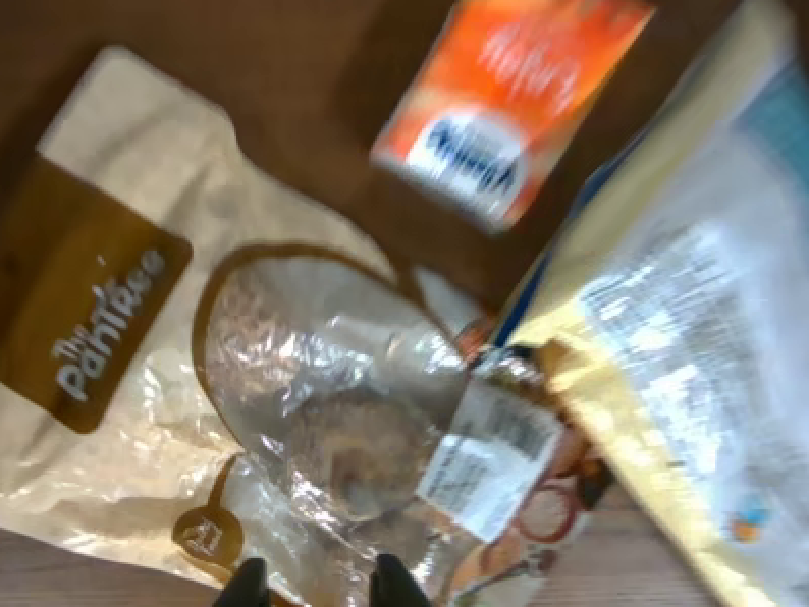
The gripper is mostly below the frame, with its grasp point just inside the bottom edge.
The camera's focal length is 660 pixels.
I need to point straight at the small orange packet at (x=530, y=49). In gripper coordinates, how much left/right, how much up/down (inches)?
Right: 2.4 in, up: 2.7 in.
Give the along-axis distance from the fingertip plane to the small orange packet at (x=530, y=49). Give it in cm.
14.8 cm.
